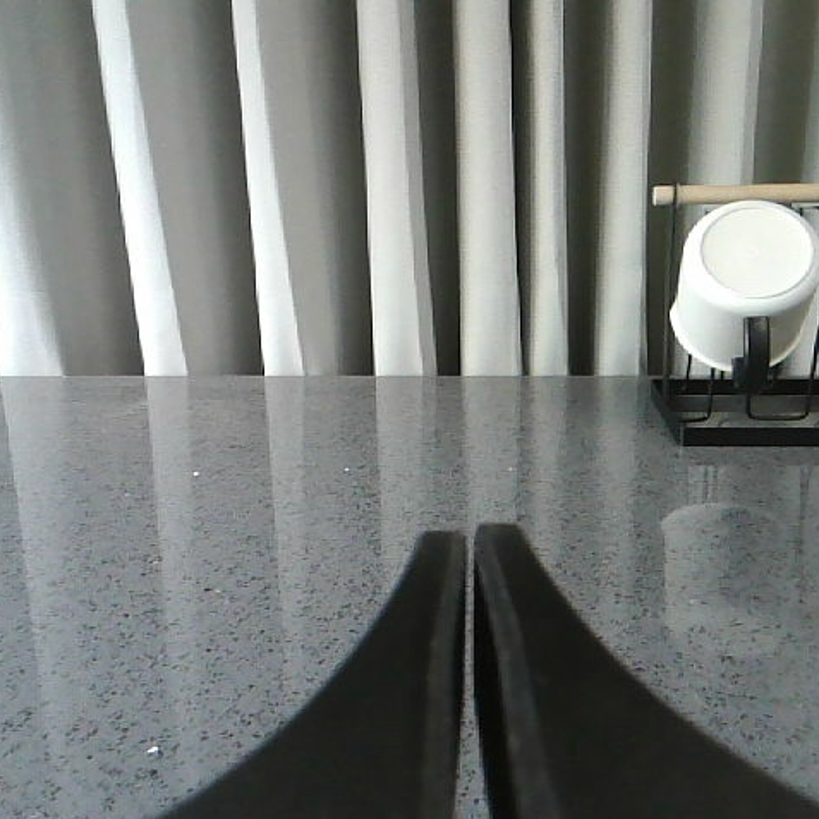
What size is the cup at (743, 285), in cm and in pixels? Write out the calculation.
Physical size ≈ 11.8 cm
Opposite edges: (715, 368), (772, 202)
Size in the image = √((772 - 715)² + (368 - 202)²) = 176 px
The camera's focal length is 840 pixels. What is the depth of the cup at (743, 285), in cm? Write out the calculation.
Depth = focal length × physical size / size in the image = 840 × 11.8 / 176 = 56.3 cm
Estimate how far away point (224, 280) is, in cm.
80.4
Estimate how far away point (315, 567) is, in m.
0.43
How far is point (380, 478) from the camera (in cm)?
54.9
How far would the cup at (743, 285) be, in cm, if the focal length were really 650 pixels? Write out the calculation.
Depth = focal length × physical size / size in the image = 650 × 11.8 / 176 = 43.6 cm
